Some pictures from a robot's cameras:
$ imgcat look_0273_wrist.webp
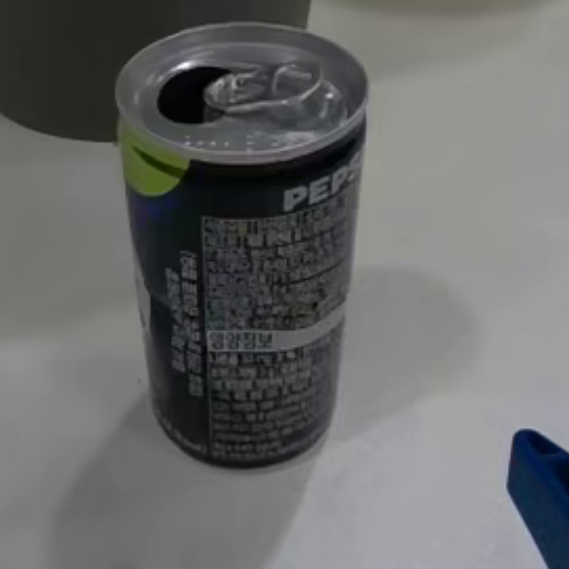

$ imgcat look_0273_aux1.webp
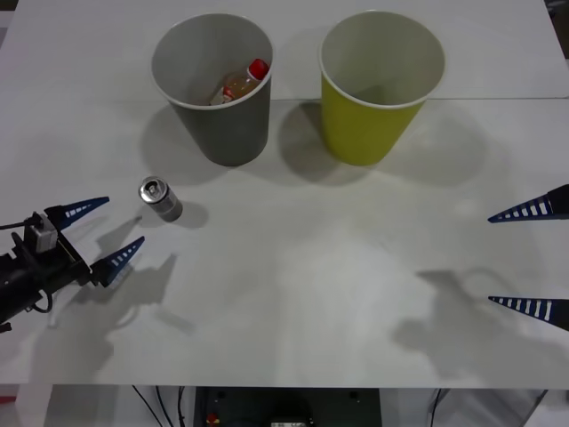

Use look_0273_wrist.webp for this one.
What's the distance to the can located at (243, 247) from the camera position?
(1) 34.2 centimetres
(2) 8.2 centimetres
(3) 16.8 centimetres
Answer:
3
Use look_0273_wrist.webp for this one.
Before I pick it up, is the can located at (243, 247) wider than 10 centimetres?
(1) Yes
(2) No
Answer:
2
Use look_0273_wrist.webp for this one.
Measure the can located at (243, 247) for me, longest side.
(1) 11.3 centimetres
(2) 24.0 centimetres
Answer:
1
